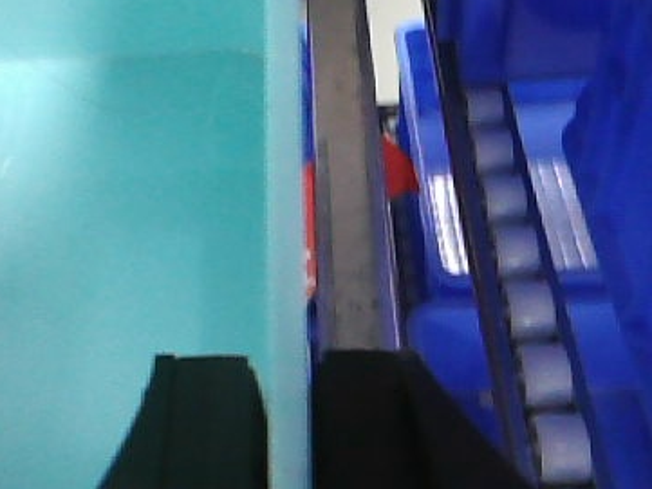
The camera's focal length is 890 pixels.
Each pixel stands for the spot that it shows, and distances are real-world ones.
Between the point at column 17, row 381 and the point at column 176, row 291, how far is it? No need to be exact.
I get 41 mm.

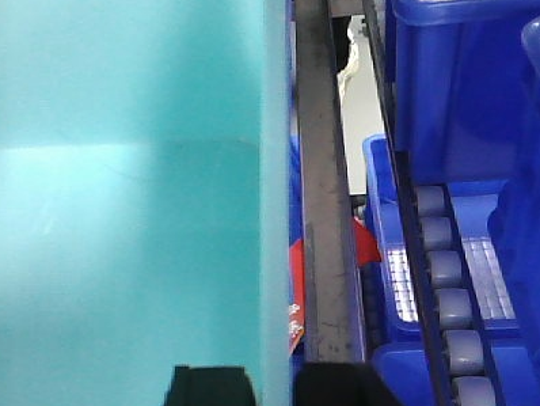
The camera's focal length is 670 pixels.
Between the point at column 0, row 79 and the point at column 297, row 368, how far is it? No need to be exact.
I get 154 mm.

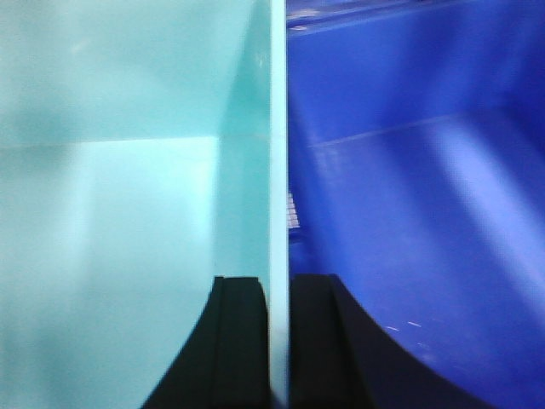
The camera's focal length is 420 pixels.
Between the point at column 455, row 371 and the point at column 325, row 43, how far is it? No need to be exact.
I get 335 mm.

